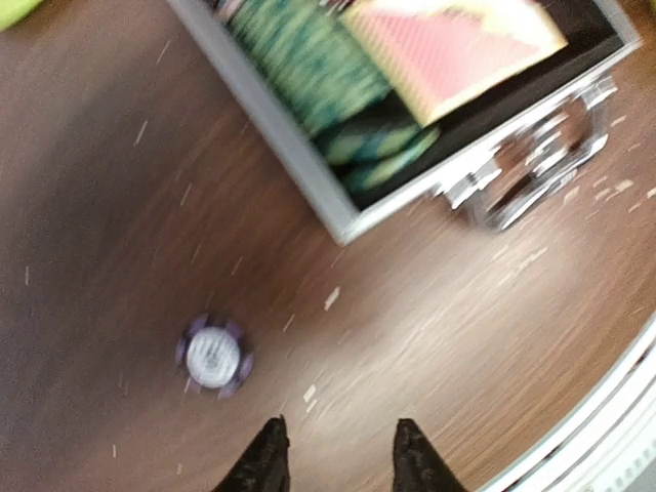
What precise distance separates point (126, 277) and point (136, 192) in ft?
0.149

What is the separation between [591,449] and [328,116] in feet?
0.869

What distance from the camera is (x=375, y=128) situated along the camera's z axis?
121 mm

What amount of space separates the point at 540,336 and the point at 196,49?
24.5 cm

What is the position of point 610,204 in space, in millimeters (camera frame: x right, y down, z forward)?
(164, -31, 161)

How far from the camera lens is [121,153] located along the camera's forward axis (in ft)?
0.513

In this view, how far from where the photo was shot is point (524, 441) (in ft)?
0.556

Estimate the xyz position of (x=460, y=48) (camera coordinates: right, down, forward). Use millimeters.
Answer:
(56, -93, 129)

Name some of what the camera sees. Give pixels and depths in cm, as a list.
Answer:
- card deck (451, 46): 12.9 cm
- case handle (534, 174): 15.2 cm
- loose purple-and-white chip (214, 356): 16.3 cm

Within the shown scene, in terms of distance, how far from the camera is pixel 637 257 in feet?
0.536

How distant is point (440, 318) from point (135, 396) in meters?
0.174

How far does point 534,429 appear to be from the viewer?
169mm

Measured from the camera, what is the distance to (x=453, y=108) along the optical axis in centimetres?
13.2

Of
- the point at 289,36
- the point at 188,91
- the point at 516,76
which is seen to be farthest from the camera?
the point at 188,91

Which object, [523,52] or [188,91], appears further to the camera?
[188,91]

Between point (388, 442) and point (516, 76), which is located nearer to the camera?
point (516, 76)

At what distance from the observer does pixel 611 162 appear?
159 millimetres

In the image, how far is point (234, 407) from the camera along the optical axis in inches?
6.52
